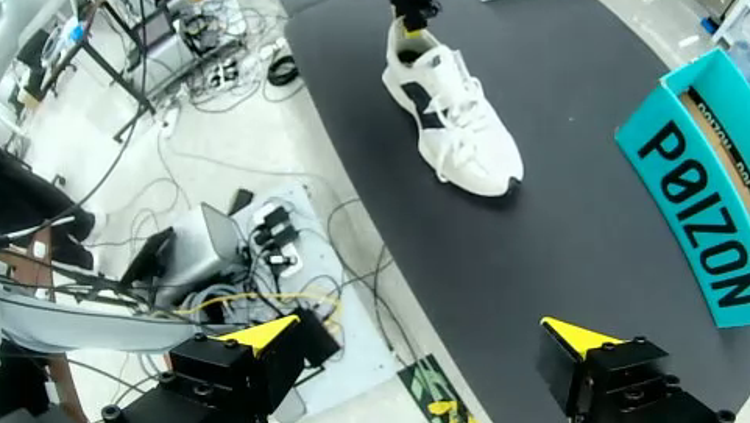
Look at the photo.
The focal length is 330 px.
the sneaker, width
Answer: 10.4 centimetres
